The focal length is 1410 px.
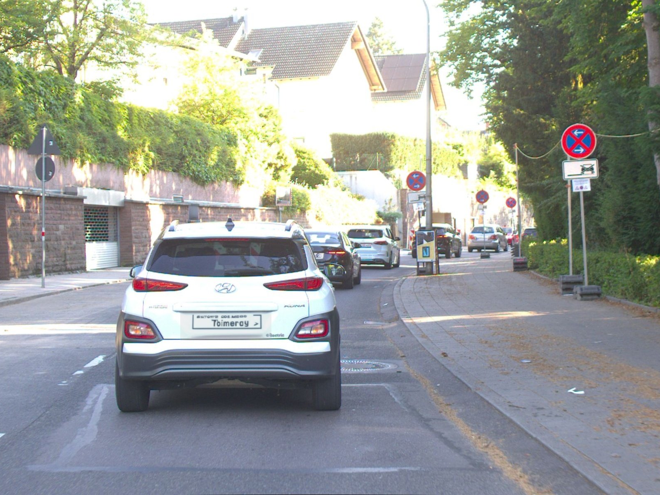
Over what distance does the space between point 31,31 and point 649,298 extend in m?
23.9

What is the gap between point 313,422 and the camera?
10.9 metres

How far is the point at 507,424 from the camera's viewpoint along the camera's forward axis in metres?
10.6

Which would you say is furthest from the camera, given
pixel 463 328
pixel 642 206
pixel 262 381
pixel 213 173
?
pixel 213 173

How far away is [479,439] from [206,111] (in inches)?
2239

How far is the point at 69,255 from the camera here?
1610 inches

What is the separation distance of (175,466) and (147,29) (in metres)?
42.3

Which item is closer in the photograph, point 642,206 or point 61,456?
point 61,456

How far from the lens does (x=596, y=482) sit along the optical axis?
7986mm

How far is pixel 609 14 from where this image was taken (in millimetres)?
33555

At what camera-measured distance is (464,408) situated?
11844 mm

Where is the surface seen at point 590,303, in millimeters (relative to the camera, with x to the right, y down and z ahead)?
(4295, 915, 23393)

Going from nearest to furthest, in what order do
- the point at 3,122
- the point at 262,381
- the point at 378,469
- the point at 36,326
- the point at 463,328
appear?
the point at 378,469, the point at 262,381, the point at 463,328, the point at 36,326, the point at 3,122

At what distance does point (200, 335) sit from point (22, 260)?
27.1 m

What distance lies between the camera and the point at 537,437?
9727mm

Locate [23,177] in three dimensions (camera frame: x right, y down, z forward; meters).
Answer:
(-8.46, -1.91, 38.83)

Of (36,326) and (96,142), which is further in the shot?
(96,142)

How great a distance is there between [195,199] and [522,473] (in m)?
50.2

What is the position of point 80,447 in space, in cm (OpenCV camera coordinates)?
(-172, 137, 971)

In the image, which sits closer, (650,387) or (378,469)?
(378,469)

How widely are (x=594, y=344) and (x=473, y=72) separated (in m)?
42.1

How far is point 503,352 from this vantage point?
51.5 ft

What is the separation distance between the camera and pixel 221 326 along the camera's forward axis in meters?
10.5
